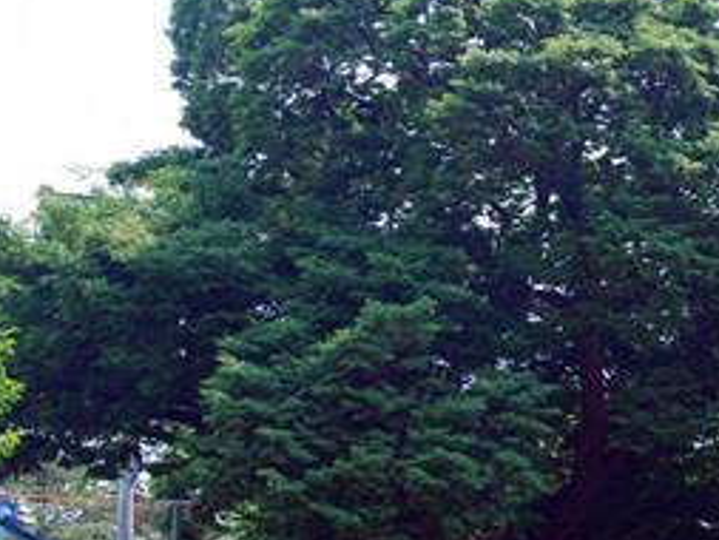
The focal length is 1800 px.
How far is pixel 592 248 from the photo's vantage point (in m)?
20.5

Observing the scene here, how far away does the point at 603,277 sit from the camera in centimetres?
2083

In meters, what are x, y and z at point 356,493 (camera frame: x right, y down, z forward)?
(-0.03, 2.45, 19.87)

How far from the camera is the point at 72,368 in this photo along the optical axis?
77.7 ft

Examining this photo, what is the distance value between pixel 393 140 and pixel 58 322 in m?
4.86

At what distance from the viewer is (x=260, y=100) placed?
76.6ft

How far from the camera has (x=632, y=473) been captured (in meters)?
24.3

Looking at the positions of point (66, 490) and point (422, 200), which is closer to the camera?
point (422, 200)

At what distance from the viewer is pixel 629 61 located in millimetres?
20808

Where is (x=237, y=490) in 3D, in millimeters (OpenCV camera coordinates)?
(-1356, 2462, 20337)

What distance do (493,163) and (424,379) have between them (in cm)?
274

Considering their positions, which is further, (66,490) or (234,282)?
(66,490)

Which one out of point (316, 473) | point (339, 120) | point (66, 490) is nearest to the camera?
point (316, 473)

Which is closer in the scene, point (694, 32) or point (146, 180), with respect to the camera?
point (694, 32)

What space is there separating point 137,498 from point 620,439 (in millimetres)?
12477

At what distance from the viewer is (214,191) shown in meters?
24.1

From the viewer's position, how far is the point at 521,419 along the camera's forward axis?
2036cm

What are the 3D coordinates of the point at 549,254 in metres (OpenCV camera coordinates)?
(2.25, -0.18, 21.15)

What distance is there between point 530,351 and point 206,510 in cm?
436

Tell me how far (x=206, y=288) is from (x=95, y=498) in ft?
60.6

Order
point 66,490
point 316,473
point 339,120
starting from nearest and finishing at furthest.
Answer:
point 316,473 < point 339,120 < point 66,490

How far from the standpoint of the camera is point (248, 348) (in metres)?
20.9

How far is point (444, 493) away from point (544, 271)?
10.2 ft
